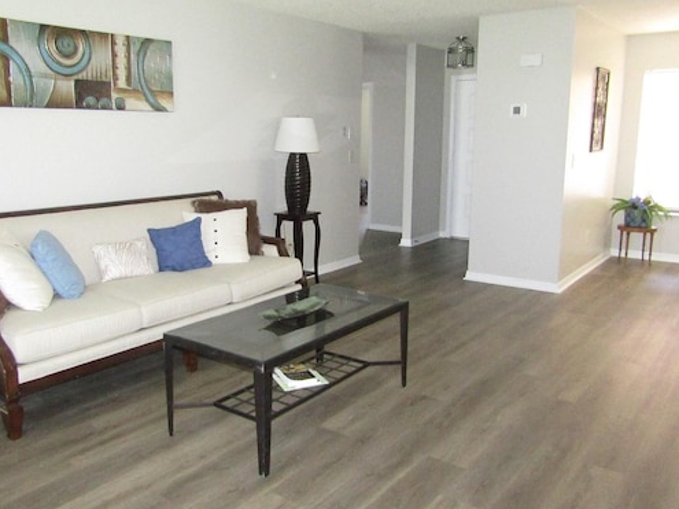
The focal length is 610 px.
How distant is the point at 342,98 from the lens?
6040 millimetres

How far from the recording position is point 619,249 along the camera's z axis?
277 inches

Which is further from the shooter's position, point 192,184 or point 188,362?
point 192,184

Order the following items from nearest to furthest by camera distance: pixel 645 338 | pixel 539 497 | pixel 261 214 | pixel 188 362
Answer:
pixel 539 497 → pixel 188 362 → pixel 645 338 → pixel 261 214

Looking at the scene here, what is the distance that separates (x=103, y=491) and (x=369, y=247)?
5.32 meters

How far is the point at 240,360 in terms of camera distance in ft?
8.16

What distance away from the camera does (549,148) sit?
17.5ft

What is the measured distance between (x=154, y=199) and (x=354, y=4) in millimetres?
2210

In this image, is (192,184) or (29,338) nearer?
(29,338)

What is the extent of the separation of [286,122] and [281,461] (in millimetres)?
3065

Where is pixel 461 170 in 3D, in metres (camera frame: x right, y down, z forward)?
(1.59, -1.10, 8.08)

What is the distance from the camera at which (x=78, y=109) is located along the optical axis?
372 centimetres

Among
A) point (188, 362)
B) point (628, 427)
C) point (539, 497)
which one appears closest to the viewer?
point (539, 497)

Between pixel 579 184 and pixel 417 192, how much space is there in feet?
6.94

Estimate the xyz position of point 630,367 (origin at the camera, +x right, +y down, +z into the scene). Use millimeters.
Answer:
(1732, 670, 3775)

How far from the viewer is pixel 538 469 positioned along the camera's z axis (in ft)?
8.52

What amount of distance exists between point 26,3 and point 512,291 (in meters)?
4.33

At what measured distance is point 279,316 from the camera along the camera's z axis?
300cm

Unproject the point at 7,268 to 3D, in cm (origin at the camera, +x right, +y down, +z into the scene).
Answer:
(-166, 7, 295)

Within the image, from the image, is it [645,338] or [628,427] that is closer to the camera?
[628,427]

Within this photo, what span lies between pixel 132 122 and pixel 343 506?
2.91 metres

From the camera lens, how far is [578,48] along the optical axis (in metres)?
5.20

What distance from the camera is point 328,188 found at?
6.03 m
